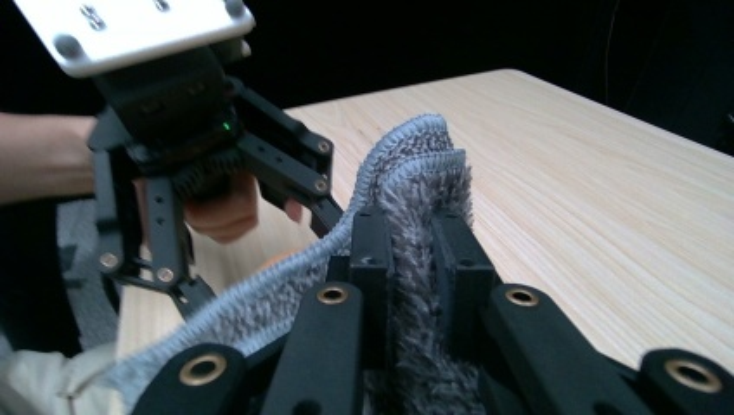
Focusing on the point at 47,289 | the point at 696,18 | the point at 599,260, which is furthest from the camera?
the point at 696,18

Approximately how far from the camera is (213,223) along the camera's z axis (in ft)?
0.704

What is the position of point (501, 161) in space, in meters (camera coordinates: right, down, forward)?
(0.147, -0.050, 0.409)

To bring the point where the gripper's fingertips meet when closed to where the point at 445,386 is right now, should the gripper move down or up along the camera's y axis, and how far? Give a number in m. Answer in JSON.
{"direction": "down", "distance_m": 0.031}

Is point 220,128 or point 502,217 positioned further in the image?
point 502,217

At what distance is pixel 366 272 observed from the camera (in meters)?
0.071

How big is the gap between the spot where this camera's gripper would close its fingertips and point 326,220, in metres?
0.060

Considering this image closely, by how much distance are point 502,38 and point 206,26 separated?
1.196 meters

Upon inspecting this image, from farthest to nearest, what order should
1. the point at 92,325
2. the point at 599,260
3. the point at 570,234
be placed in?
the point at 92,325
the point at 570,234
the point at 599,260

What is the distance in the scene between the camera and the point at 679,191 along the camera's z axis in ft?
1.175

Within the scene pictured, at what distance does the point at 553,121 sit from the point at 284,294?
19.22 inches

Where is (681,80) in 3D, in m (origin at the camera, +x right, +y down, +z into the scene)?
(1.051, -0.425, 1.248)

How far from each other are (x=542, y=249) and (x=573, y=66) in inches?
56.38

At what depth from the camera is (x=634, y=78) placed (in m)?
1.329

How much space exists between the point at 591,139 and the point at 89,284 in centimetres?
137.5

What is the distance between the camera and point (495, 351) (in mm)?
66

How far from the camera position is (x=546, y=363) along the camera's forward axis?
0.171 ft

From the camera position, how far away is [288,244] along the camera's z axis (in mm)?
316

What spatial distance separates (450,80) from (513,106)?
0.131 meters

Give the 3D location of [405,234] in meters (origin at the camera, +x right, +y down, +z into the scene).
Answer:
(0.010, 0.007, 0.091)

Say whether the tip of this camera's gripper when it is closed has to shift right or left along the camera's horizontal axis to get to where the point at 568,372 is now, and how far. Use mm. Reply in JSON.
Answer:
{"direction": "right", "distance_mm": 19}

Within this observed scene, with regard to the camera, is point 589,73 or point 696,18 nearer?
point 696,18

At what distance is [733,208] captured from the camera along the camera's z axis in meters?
0.335

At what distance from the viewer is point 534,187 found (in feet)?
1.209

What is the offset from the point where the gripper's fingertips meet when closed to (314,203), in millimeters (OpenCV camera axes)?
(-33, -8, 60)

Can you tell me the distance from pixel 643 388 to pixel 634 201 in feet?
1.181

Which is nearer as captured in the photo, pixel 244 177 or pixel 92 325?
pixel 244 177
